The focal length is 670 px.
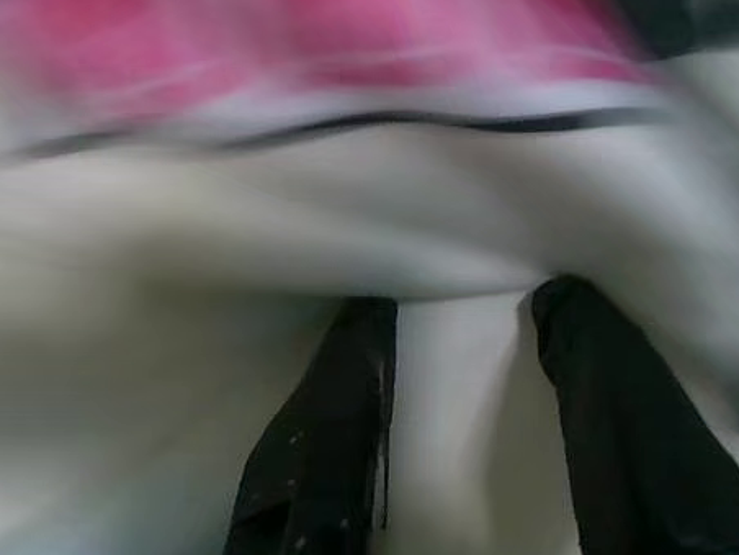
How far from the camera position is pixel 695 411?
2.92 inches

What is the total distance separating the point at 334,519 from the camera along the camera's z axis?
0.066 m

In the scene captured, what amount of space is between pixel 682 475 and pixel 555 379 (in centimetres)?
2.1

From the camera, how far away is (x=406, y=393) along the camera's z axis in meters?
0.101

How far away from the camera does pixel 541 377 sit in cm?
9.9

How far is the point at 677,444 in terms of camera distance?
0.070m

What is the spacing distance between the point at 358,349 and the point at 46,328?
4.1cm

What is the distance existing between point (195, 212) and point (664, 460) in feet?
0.192

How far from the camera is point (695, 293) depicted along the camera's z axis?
89 millimetres

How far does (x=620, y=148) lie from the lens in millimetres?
74

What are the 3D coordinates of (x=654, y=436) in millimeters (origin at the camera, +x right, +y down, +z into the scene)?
(30, 17, 71)

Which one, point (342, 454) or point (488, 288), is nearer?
point (342, 454)

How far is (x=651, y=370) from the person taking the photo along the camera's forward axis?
0.255ft

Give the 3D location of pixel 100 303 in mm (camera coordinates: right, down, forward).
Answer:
(-35, 3, 88)

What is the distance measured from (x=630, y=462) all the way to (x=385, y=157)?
0.138 ft

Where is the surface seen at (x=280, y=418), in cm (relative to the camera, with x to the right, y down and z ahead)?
(-1.0, 1.6, 7.8)

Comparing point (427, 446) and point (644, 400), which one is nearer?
point (644, 400)

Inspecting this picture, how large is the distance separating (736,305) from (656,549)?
0.041 m

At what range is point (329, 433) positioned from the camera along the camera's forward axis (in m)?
0.074

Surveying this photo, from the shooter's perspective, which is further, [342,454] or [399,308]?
[399,308]
